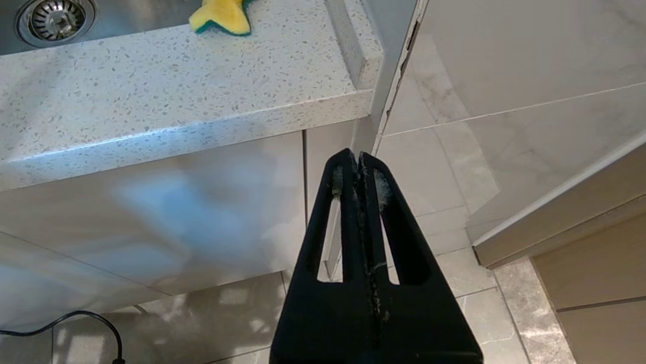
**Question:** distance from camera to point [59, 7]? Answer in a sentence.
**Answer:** Seen from the camera, point [59, 7] lies at a depth of 0.62 metres.

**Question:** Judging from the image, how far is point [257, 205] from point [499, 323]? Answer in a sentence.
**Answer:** Going straight from point [257, 205] to point [499, 323] covers 0.83 metres.

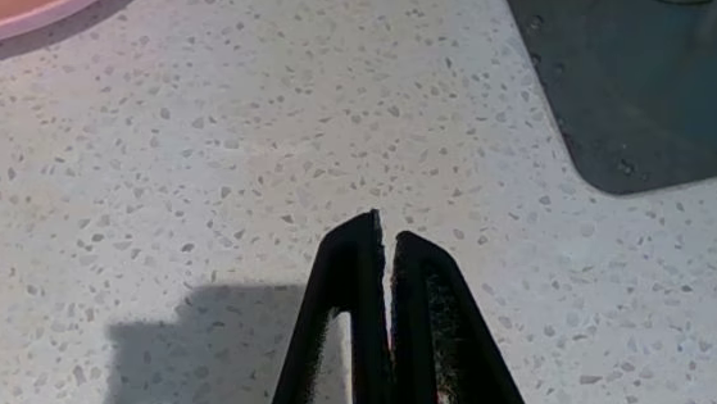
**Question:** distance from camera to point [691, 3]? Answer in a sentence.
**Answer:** Seen from the camera, point [691, 3] lies at a depth of 0.67 metres.

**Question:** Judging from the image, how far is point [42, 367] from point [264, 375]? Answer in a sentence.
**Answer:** Going straight from point [42, 367] to point [264, 375] covers 0.07 metres.

